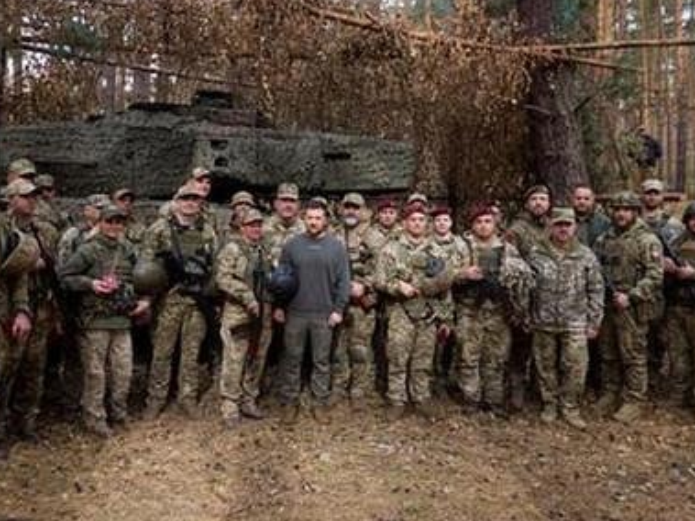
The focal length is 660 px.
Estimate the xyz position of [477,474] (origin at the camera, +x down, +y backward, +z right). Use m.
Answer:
(1.66, -5.43, 1.02)

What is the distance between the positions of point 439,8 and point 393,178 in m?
6.85

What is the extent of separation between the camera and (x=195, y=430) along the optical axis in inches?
240

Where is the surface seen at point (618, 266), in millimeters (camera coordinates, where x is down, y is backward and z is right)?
(29, -6782, 2735)

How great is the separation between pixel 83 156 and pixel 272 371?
3369mm

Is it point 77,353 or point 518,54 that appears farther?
point 518,54

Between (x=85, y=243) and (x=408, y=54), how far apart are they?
4703 mm

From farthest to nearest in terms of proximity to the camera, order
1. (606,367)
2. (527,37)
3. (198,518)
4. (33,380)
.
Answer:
(527,37)
(606,367)
(33,380)
(198,518)

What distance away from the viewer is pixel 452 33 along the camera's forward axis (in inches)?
323

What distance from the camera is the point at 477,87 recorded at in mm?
8306

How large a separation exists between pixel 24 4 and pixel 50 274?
171 inches

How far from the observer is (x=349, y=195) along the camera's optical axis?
25.7ft

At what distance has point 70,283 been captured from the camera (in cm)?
578

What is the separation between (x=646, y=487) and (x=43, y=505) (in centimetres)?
449

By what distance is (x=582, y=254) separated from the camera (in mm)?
6534

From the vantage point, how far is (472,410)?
685 cm

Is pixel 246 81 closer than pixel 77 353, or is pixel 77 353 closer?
pixel 77 353

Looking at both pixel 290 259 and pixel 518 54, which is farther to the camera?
pixel 518 54

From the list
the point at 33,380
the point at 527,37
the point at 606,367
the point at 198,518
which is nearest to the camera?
the point at 198,518

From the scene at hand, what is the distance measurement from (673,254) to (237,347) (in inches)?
177

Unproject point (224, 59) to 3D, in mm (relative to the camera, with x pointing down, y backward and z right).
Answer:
(-2684, -8418, -1638)

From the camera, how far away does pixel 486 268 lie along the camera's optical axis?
6.66m

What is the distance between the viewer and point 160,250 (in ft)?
20.4
